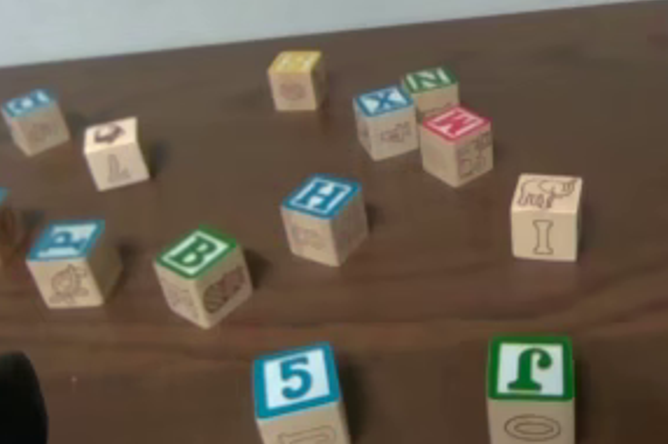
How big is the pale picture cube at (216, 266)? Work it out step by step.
True size ≈ 4.2 cm
Opposite edges: (169, 302), (242, 248)
Size in pixels = √((242 - 169)² + (302 - 248)²) = 91 px
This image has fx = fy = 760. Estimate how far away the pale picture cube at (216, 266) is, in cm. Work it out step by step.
Depth = focal length × true size / size in pixels = 760 × 4.2 / 91 = 35.1 cm
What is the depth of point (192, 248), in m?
0.348
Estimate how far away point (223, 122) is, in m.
0.511
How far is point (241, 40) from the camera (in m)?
0.632
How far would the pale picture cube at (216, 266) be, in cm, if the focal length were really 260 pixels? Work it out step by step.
Depth = focal length × true size / size in pixels = 260 × 4.2 / 91 = 12.0 cm
